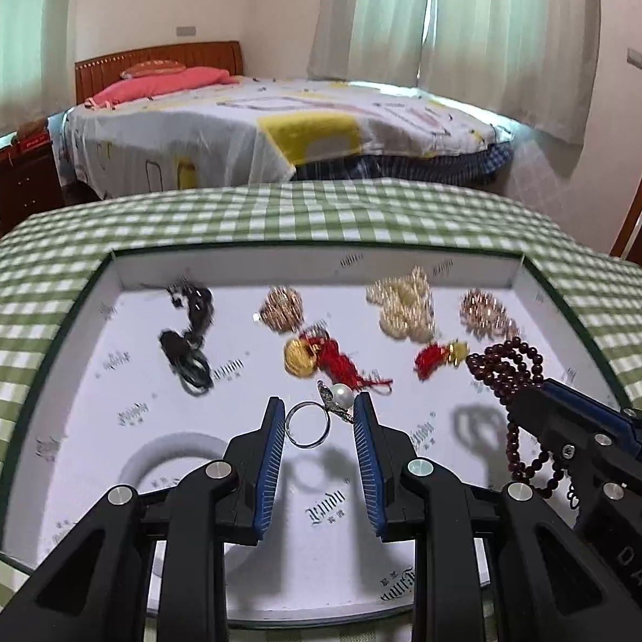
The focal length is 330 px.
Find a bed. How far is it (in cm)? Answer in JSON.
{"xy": [289, 130], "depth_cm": 44.9}
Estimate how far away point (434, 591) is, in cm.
4.1
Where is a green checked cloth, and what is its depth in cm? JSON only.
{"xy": [262, 216], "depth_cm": 31.3}
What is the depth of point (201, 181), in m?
0.560
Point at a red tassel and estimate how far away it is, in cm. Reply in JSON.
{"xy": [343, 365], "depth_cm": 17.3}
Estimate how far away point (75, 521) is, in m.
0.101
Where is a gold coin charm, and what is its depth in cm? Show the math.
Location: (300, 357)
Endpoints: (295, 337), (303, 378)
Apparent size = √((303 − 295)² + (378 − 337)²) = 42 px
True size ≈ 2.3 cm
Depth = focal length × true size / apparent size = 330 × 2.3 / 42 = 18.1 cm
